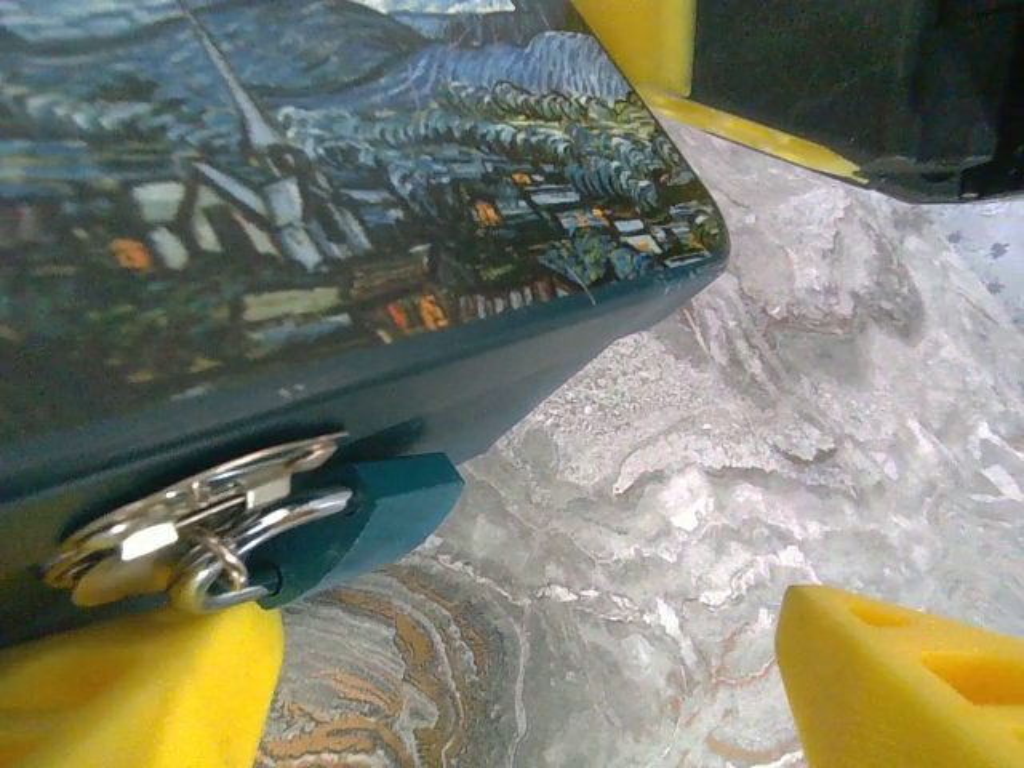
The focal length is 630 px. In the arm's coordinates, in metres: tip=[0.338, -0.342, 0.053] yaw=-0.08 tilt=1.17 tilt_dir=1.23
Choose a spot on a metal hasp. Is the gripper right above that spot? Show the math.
Metal hasp: pixel (176, 519)
Spot straight below the gripper: (430, 668)
Gap right in the image ~ -0.050 m
Gap up in the image ~ -0.004 m
Image right, in the arm's axes = (cos(yaw), sin(yaw)) = (cos(-0.08), sin(-0.08)) = (0.997, -0.080)
Image up, in the arm's axes = (-sin(yaw), cos(yaw)) = (0.080, 0.997)
Move = gap right * image right + gap up * image up = -0.050 * (0.997, -0.080) + (-0.004) * (0.080, 0.997) = (-0.050, 0.000) m
Goal = tip + move = (0.338, -0.342) + (-0.050, 0.000) = (0.288, -0.342) m
Length of the move = sqrt((-0.050)**2 + 0.000**2) = 0.050 m
Lined up (within 0.02 m)? 0.050 >= 0.02, so no
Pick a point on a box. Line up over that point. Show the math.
Box: pixel (320, 208)
Spot straight below the gripper: (430, 668)
Gap right in the image ~ -0.048 m
Gap up in the image ~ 0.018 m
Image right, in the arm's axes = (cos(yaw), sin(yaw)) = (cos(-0.08), sin(-0.08)) = (0.997, -0.080)
Image up, in the arm's axes = (-sin(yaw), cos(yaw)) = (0.080, 0.997)
Move = gap right * image right + gap up * image up = -0.048 * (0.997, -0.080) + 0.018 * (0.080, 0.997) = (-0.046, 0.022) m
Goal = tip + move = (0.338, -0.342) + (-0.046, 0.022) = (0.292, -0.320) m
Length of the move = sqrt((-0.046)**2 + 0.022**2) = 0.051 m
Lined up before moving (within 0.02 m)? 0.051 >= 0.02, so no
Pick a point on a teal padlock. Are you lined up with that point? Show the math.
Teal padlock: pixel (365, 516)
Spot straight below the gripper: (430, 668)
Gap right in the image ~ -0.030 m
Gap up in the image ~ 0.005 m
Image right, in the arm's axes = (cos(yaw), sin(yaw)) = (cos(-0.08), sin(-0.08)) = (0.997, -0.080)
Image up, in the arm's axes = (-sin(yaw), cos(yaw)) = (0.080, 0.997)
Move = gap right * image right + gap up * image up = -0.030 * (0.997, -0.080) + 0.005 * (0.080, 0.997) = (-0.030, 0.007) m
Goal = tip + move = (0.338, -0.342) + (-0.030, 0.007) = (0.308, -0.335) m
Length of the move = sqrt((-0.030)**2 + 0.007**2) = 0.031 m
Lined up (within 0.02 m)? 0.031 >= 0.02, so no
